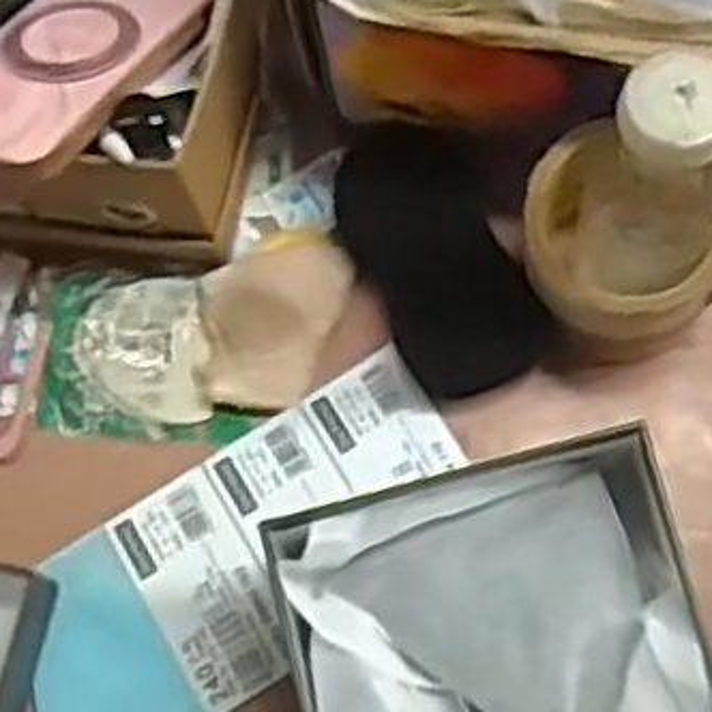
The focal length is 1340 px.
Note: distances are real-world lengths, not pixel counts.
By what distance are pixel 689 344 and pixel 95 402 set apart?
27.8 cm

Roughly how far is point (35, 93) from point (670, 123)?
25.8 centimetres

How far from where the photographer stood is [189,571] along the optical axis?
0.609 m

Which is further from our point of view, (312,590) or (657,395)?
(657,395)

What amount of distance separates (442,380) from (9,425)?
200 mm

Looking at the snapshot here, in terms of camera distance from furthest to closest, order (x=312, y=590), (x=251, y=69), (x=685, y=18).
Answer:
1. (x=251, y=69)
2. (x=312, y=590)
3. (x=685, y=18)

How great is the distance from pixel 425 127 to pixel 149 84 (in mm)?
127

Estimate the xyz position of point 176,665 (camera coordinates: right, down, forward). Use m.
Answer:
(-0.077, 0.133, 0.596)

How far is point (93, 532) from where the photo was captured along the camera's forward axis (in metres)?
0.615

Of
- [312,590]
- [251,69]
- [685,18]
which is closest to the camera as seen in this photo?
[685,18]

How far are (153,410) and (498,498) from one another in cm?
17.4

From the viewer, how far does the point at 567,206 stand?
0.555 metres

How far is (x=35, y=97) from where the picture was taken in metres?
0.547

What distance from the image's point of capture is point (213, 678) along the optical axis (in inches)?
23.41

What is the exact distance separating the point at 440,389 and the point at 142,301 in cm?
14.7

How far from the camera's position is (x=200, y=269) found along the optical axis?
0.646 meters

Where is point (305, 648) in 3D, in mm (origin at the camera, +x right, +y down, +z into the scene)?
(-20, 115, 544)

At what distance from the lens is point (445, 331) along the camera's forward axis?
61.7cm

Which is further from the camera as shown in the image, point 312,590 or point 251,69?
point 251,69

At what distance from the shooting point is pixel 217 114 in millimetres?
570

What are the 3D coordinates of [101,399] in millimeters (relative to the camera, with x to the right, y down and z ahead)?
(-117, 20, 632)

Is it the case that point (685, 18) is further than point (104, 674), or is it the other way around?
point (104, 674)

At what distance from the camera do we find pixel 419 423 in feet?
2.022
